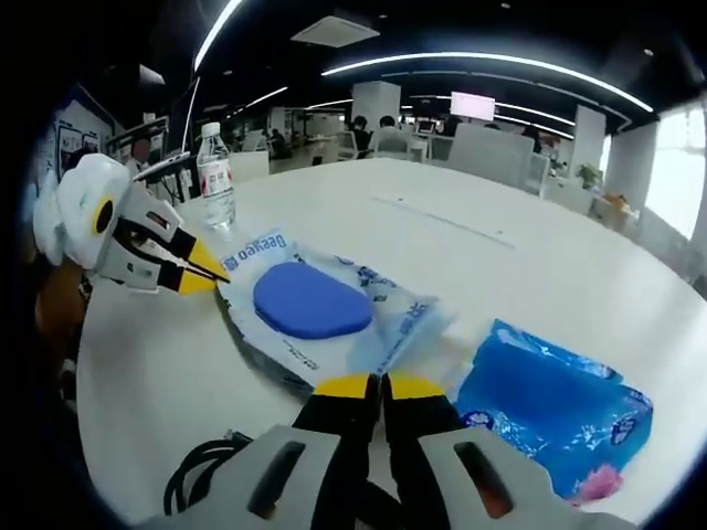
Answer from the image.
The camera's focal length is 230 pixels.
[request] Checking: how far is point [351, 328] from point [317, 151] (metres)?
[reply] It's about 5.036m.
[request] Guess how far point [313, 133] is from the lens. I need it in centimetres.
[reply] It's roughly 453.5cm from the lens.
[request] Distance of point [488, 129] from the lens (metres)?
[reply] It's 1.030m away.
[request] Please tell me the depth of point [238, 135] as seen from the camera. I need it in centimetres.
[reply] I'd say 404.3cm.
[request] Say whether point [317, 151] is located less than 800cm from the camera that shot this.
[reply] Yes
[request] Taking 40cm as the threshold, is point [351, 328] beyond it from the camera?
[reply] No
